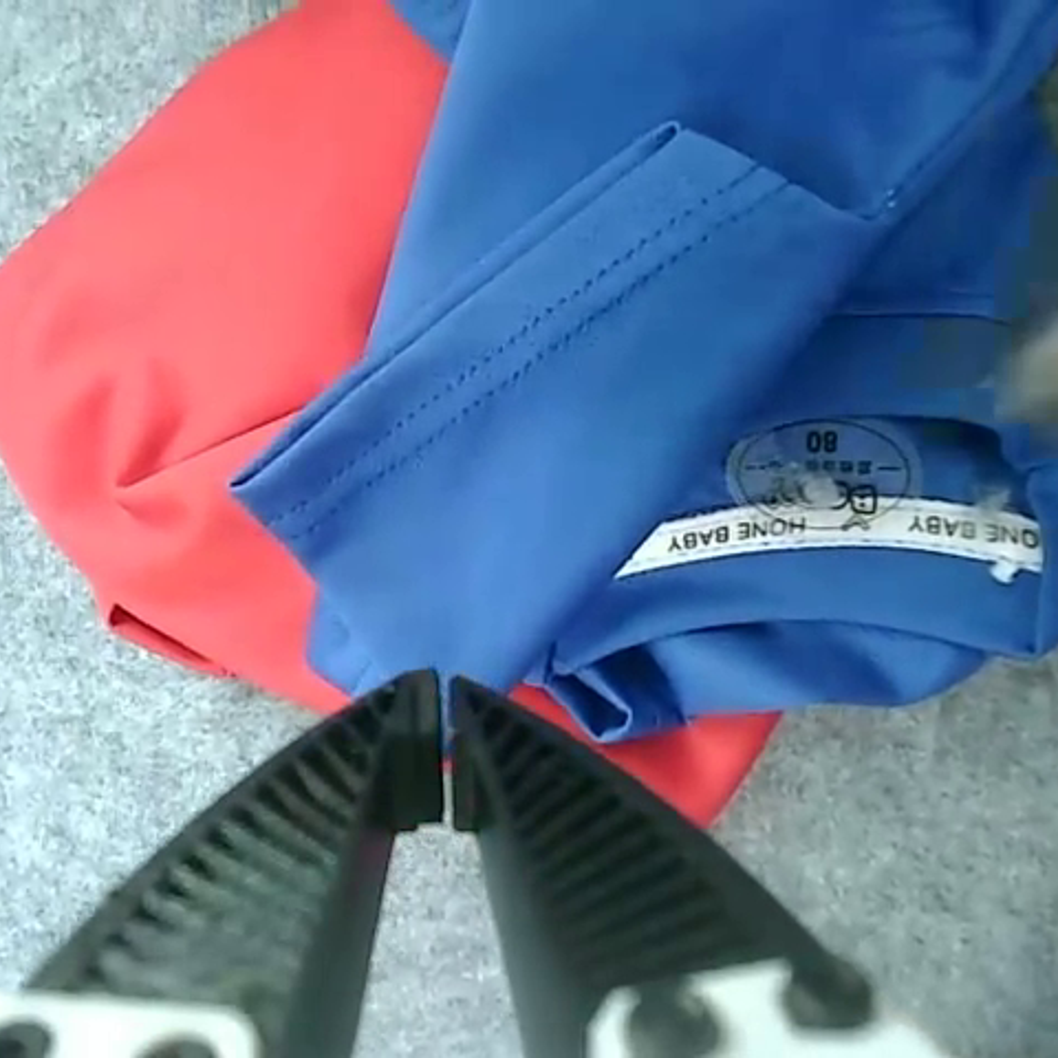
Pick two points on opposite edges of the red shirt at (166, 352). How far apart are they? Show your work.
Real span ≈ 12.8 cm
Edges: (121, 634), (215, 57)
Apparent span = √((215 - 121)² + (634 - 57)²) = 585 px
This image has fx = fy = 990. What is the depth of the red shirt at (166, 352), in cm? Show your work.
Distance = focal length × real span / apparent span = 990 × 12.8 / 585 = 21.7 cm
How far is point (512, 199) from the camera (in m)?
0.178
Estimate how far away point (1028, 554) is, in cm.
19.0
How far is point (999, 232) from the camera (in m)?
0.187
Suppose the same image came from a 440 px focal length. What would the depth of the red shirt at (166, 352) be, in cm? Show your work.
Distance = focal length × real span / apparent span = 440 × 12.8 / 585 = 9.6 cm
